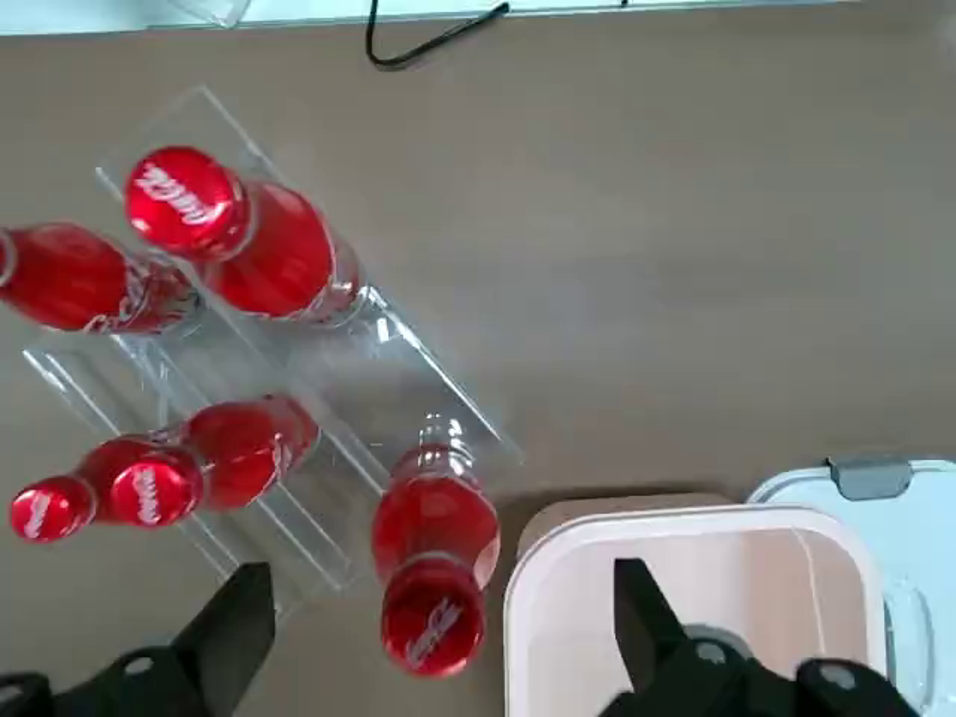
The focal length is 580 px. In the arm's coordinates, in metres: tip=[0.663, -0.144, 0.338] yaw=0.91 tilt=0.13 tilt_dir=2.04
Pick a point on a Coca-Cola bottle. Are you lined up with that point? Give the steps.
Coca-Cola bottle: pixel (432, 556)
Spot straight below the gripper: (448, 527)
Gap right in the image ≈ -0.005 m
Gap up in the image ≈ -0.003 m
Image right, in the arm's axes = (cos(yaw), sin(yaw)) = (cos(0.91), sin(0.91)) = (0.614, 0.790)
Image up, in the arm's axes = (-sin(yaw), cos(yaw)) = (-0.790, 0.614)
Move = gap right × image right + gap up × image up = -0.005 × (0.614, 0.790) + (-0.003) × (-0.790, 0.614) = (-0.001, -0.006) m
Goal = tip + move = (0.663, -0.144) + (-0.001, -0.006) = (0.662, -0.150) m
Length of the move = √((-0.001)² + (-0.006)²) = 0.006 m
Lined up (within 0.02 m)? 0.006 < 0.02, so yes
